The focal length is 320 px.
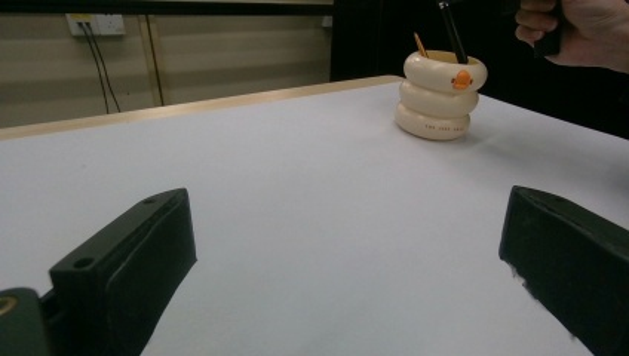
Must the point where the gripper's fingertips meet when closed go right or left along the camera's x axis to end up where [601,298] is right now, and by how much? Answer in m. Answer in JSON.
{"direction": "right", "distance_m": 0.051}

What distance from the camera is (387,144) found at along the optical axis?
408 mm

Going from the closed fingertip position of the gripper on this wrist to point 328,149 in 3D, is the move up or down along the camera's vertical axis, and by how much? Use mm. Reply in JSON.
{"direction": "up", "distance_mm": 43}

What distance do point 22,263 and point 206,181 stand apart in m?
0.14

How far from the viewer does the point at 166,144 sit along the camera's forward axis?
1.191 ft

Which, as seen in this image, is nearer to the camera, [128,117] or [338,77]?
[128,117]

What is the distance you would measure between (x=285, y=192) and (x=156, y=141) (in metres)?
0.17

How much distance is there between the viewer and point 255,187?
30.5cm

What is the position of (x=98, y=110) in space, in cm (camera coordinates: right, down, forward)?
(-87.8, -27.7, 129.9)

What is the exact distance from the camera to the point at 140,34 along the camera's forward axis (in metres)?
1.28

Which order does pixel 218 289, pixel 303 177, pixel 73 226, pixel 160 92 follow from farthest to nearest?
pixel 160 92, pixel 303 177, pixel 73 226, pixel 218 289

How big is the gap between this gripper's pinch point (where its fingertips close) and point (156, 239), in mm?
62

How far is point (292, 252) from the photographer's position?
23.9 centimetres

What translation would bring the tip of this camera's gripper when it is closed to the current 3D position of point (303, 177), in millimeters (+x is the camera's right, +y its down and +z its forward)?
(-21, -9, 214)

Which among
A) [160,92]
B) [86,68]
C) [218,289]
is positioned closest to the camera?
[218,289]

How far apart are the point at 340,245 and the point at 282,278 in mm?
54

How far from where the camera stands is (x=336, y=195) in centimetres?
30.5

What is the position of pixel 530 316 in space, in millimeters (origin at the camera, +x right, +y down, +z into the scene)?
(140, 90, 207)

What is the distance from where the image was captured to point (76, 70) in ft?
3.92

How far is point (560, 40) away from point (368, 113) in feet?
0.79

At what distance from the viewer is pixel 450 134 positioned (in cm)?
41.4

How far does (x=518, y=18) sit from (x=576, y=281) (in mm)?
381

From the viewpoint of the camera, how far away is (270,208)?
0.921 feet

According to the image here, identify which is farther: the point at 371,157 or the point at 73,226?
the point at 371,157

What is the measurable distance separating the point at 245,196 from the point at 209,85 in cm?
142.1

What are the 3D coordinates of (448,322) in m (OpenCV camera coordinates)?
(0.083, 0.090, 0.199)

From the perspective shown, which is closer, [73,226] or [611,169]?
[73,226]
